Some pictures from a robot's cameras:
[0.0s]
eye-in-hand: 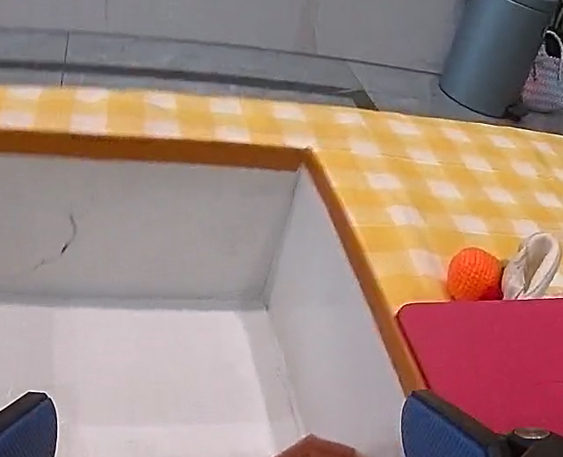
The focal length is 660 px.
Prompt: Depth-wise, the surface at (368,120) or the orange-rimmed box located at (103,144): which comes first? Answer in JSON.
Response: {"value": "orange-rimmed box located at (103,144)"}

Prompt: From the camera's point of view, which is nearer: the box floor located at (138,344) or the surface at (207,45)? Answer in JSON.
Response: {"value": "box floor located at (138,344)"}

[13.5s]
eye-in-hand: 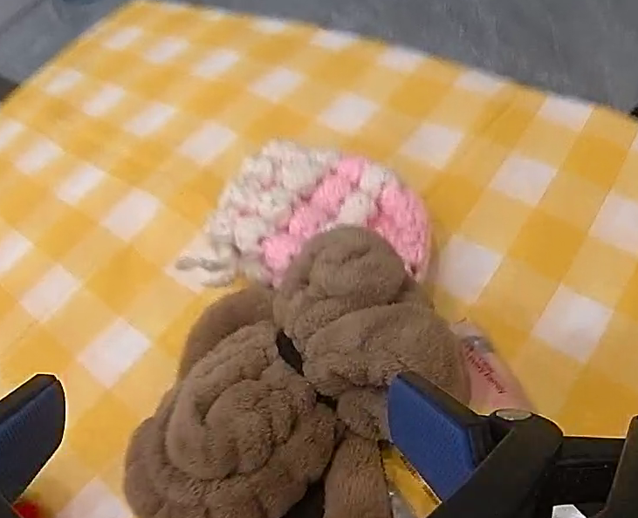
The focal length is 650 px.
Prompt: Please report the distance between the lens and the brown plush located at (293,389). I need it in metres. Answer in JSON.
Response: {"value_m": 0.207}

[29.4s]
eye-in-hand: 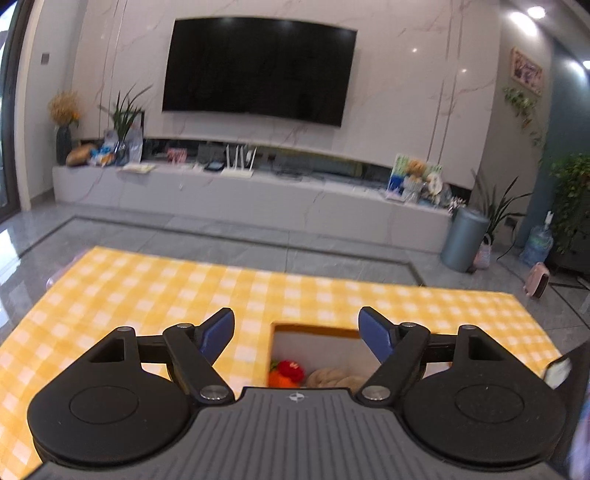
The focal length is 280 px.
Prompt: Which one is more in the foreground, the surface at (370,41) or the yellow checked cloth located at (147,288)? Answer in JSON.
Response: {"value": "yellow checked cloth located at (147,288)"}

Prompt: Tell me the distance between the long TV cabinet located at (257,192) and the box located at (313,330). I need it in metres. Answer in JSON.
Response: {"value_m": 1.445}

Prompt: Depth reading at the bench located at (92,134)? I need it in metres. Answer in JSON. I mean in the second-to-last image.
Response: {"value_m": 0.397}

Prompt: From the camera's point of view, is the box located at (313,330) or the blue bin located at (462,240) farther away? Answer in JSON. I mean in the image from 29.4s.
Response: {"value": "blue bin"}

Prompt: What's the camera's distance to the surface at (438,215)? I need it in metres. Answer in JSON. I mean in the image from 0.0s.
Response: {"value_m": 0.544}

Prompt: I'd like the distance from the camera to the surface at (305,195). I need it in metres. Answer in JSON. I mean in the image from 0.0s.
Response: {"value_m": 0.346}

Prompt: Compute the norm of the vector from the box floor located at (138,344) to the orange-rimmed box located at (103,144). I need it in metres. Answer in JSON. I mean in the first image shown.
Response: {"value_m": 0.116}

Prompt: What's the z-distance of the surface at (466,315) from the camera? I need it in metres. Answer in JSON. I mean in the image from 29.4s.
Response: {"value_m": 0.523}

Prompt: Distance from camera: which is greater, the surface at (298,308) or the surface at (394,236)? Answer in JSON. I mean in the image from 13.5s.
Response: {"value": "surface at (394,236)"}

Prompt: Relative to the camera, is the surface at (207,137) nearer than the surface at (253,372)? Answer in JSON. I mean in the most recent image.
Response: {"value": false}

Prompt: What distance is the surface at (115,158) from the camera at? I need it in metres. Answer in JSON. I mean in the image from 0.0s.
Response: {"value_m": 0.322}

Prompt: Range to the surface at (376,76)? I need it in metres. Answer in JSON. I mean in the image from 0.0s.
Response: {"value_m": 1.846}

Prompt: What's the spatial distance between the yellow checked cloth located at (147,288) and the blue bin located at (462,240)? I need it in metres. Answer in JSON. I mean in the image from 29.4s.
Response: {"value_m": 1.754}

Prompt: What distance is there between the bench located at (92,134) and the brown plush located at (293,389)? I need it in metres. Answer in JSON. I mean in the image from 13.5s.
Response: {"value_m": 0.264}

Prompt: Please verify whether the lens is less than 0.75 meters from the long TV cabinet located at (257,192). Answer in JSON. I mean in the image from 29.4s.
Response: {"value": false}

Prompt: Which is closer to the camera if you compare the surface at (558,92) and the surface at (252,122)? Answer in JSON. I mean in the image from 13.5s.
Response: {"value": "surface at (252,122)"}

